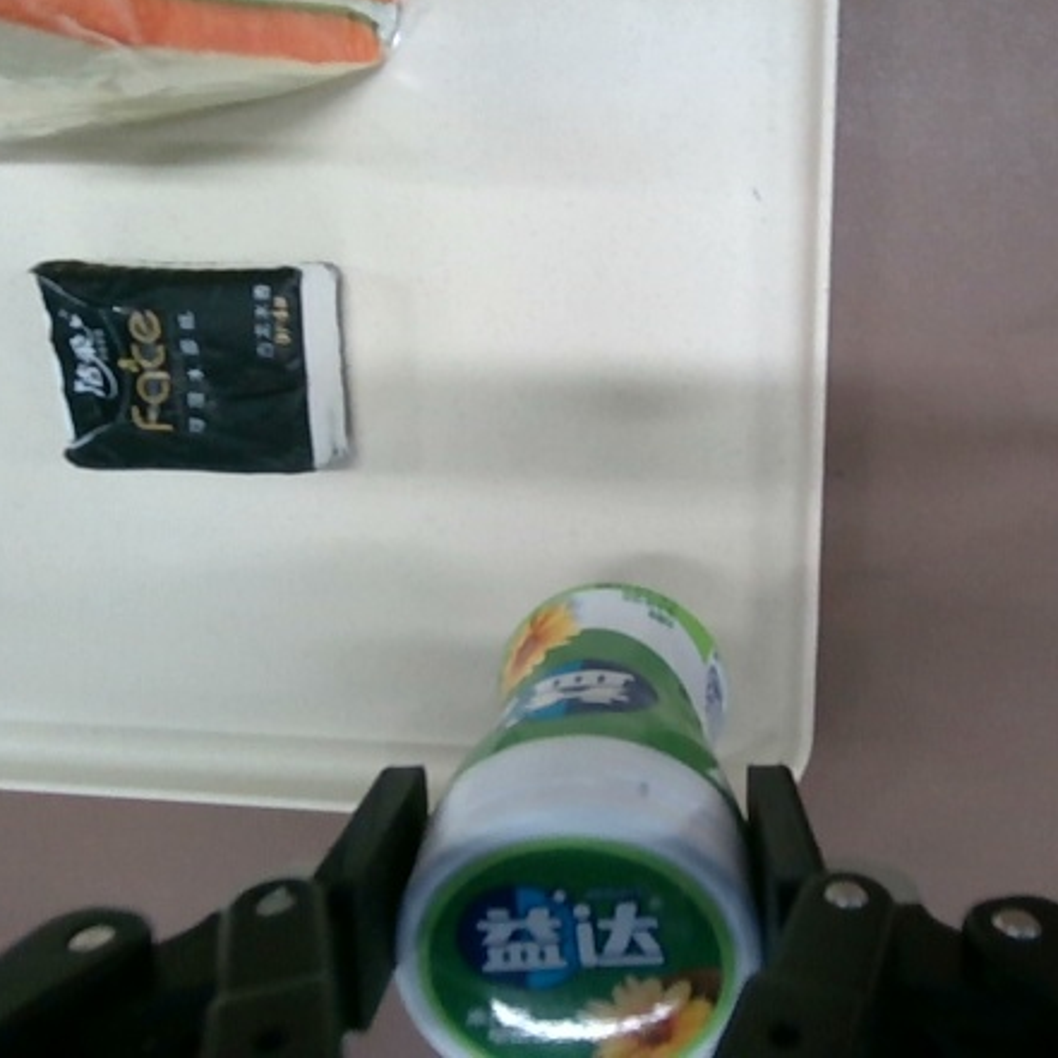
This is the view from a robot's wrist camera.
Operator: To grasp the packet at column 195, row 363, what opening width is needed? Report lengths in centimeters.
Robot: 5.2 cm
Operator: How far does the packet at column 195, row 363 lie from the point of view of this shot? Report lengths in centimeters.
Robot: 23.3 cm
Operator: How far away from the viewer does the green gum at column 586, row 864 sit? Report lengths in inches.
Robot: 5.0 in
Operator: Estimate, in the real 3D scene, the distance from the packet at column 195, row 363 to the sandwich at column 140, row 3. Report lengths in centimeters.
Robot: 8.7 cm
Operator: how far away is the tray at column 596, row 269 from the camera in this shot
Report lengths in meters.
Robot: 0.247 m
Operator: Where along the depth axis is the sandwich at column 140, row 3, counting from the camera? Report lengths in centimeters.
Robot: 17.5 cm
